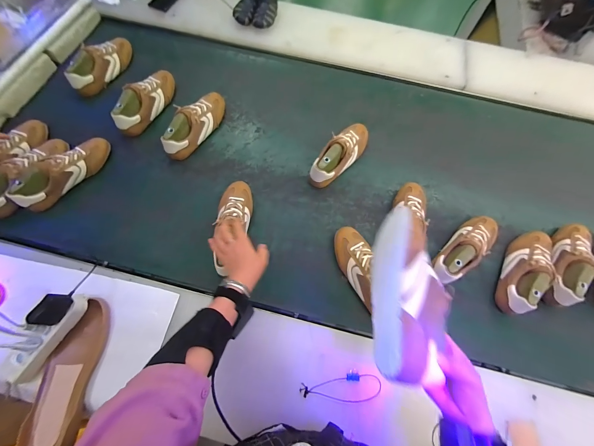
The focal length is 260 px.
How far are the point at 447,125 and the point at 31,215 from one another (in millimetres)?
1319

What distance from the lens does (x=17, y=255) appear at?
2.579 ft

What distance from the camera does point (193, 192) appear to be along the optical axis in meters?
0.76

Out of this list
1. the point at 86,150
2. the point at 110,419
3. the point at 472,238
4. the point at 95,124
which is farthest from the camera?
the point at 95,124

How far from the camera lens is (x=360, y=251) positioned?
634mm

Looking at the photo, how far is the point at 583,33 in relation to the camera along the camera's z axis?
98.7 cm

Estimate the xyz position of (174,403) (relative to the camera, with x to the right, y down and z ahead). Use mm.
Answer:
(-145, 213, 309)

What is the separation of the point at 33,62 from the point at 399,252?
3.973 ft

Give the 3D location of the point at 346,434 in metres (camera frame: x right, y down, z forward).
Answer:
(0.095, 0.406, 0.503)

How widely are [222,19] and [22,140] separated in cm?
75.3

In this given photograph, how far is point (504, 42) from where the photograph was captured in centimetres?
127.8

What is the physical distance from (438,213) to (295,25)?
0.81 meters

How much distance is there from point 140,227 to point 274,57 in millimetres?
751

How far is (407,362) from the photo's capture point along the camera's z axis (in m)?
0.32

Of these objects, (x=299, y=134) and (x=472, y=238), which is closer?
(x=472, y=238)

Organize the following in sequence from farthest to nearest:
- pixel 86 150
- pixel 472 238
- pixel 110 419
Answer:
pixel 86 150 > pixel 472 238 > pixel 110 419

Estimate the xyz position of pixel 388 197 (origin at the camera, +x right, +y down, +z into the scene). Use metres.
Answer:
(0.269, -0.076, 0.771)

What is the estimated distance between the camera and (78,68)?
30.68 inches

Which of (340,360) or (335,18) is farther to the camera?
(335,18)

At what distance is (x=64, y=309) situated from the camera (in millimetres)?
508

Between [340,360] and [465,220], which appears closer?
[340,360]

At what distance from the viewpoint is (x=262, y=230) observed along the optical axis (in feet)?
2.31

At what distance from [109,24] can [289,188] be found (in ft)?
3.16
